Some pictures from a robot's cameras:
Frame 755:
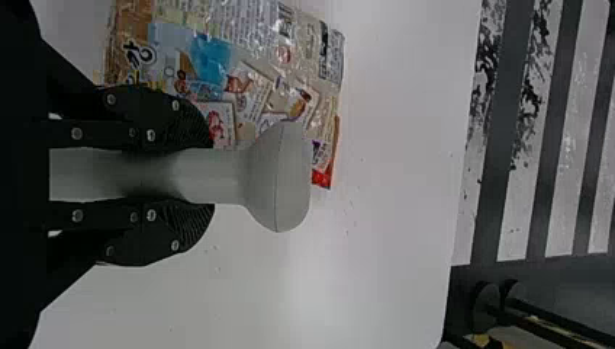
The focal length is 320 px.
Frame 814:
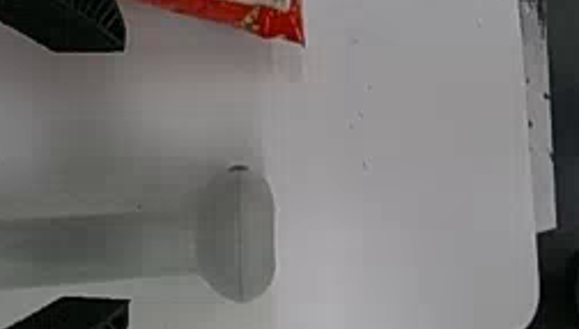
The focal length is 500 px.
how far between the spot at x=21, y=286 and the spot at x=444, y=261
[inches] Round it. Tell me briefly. Close to 12 inches.
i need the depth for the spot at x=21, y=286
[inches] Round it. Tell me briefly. Maybe 9 inches.
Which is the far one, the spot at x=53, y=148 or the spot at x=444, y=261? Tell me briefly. My answer is the spot at x=444, y=261.
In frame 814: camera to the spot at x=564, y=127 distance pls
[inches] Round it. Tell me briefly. Roughly 76 inches from the viewpoint.
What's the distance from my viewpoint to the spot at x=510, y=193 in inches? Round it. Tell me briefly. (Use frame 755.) It's 83 inches away.
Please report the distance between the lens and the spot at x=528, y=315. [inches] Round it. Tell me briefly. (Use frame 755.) Close to 92 inches.
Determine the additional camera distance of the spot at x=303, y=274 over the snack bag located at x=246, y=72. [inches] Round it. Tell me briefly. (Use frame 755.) 4 inches more distance.
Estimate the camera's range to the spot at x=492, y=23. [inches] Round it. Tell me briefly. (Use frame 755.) Approximately 72 inches.
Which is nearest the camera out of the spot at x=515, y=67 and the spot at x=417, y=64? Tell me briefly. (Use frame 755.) Closer: the spot at x=417, y=64
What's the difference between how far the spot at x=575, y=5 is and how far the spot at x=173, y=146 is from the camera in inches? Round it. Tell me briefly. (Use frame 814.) Just about 67 inches.
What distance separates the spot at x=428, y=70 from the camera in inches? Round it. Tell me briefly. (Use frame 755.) Depth: 17 inches.
